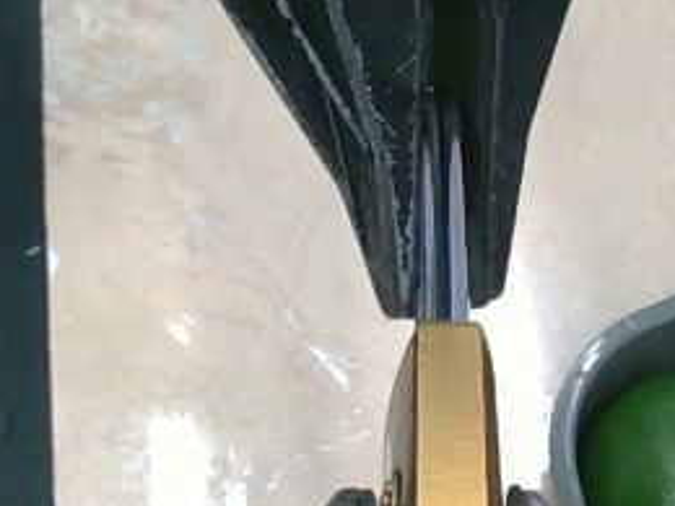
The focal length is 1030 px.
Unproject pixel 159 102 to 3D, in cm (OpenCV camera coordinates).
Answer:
(-8.3, -7.0, 51.1)

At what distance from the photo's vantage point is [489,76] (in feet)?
0.573

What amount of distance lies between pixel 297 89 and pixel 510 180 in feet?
0.153

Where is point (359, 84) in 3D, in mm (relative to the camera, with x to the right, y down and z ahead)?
(4, -27, 172)

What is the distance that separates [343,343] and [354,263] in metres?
0.039

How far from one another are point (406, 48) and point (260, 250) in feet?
0.992

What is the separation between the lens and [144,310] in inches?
17.95

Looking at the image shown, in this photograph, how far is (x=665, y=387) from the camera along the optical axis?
1.163 ft

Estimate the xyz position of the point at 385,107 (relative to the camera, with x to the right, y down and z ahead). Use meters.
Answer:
(0.008, -0.024, 0.173)

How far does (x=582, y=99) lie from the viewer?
0.487 meters

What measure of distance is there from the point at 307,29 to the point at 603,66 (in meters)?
0.334

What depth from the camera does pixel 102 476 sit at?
16.54 inches

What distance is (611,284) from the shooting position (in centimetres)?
43.8

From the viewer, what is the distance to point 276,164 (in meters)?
0.487

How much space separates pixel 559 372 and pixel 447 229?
25.0 centimetres

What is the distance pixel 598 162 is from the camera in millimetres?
469

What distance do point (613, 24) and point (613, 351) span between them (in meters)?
0.215

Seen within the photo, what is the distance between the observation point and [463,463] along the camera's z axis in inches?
4.61
